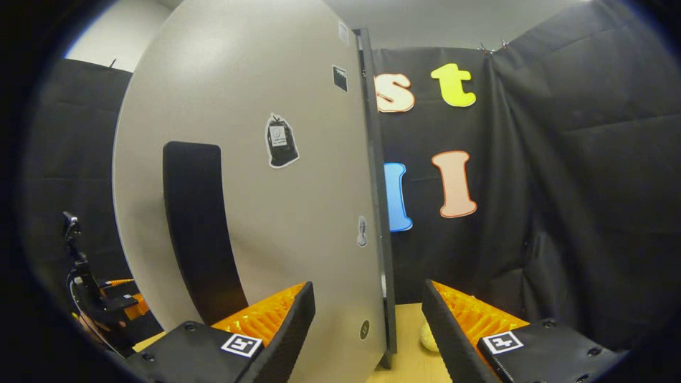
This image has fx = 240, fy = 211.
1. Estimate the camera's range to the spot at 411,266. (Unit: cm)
82.7
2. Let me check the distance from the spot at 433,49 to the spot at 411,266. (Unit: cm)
110.6
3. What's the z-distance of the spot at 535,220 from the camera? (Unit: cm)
62.6
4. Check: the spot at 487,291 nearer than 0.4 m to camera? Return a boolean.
false
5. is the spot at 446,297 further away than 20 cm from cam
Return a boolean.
false
